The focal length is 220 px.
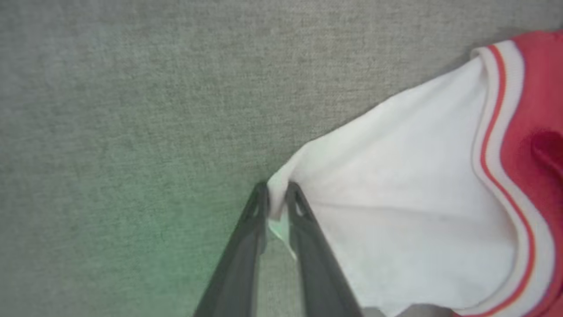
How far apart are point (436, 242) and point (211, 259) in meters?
0.116

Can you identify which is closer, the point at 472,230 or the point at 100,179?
the point at 100,179

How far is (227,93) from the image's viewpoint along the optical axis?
85mm

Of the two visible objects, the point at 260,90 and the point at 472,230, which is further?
the point at 472,230

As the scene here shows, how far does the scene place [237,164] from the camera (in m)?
0.091

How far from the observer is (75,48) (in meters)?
0.076

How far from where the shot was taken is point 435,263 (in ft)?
0.370

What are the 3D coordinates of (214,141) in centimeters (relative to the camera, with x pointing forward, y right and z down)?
(8.8, -2.7, -0.4)

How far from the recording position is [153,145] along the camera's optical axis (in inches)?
3.36

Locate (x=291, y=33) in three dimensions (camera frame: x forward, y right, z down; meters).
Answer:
(0.083, 0.004, -0.046)

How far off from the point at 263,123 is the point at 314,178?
32mm

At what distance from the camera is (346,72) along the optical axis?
0.089m

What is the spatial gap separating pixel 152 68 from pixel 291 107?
0.182 ft

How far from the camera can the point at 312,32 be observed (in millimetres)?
84

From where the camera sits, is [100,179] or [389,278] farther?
[389,278]

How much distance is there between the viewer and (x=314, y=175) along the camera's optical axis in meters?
0.092

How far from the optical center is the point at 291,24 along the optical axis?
8.3 cm

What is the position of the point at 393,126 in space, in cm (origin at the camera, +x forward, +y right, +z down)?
(9.4, 5.0, -1.1)

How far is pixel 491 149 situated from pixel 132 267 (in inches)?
7.09

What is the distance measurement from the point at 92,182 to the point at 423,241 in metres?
0.158

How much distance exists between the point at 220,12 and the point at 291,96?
4.1cm
